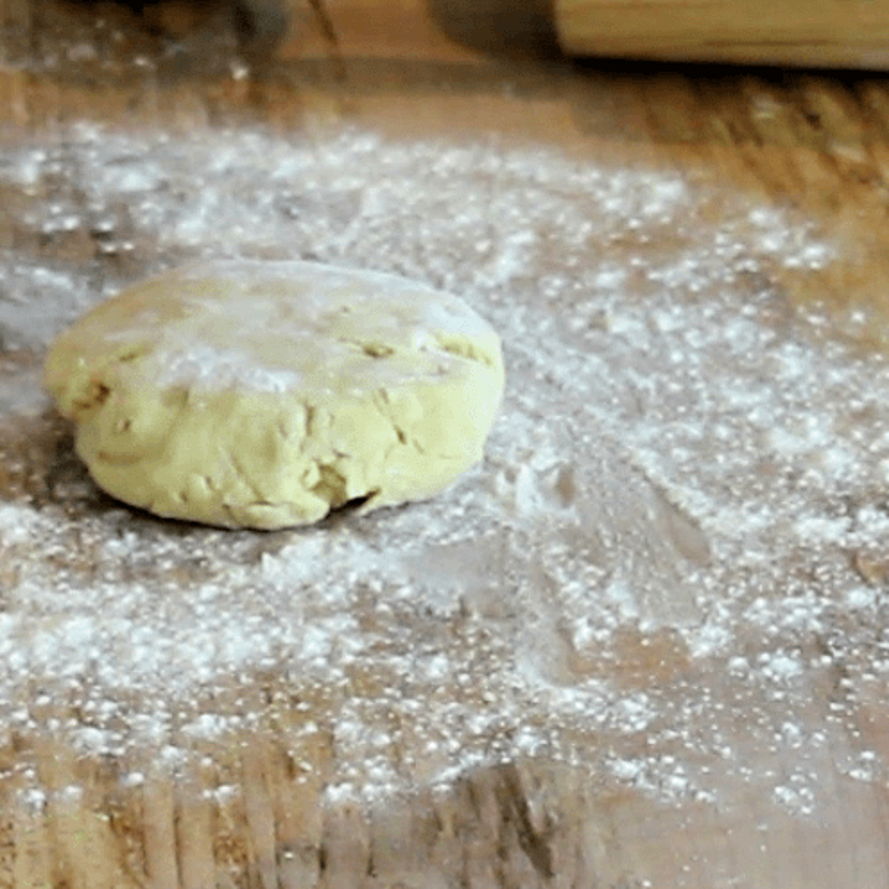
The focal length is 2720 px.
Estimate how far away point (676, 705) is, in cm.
66.2
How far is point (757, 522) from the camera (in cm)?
71.7
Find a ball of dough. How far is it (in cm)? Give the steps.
Pixel: (276, 389)
Edge pixels: (51, 393), (502, 386)
Size in the image = sqrt((502 - 51)^2 + (393 - 386)^2) = 451 px
Real size ≈ 11.8 cm
Distance = focal length * real size / size in the image = 2720 * 11.8 / 451 = 71.2 cm
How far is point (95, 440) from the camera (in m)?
0.71
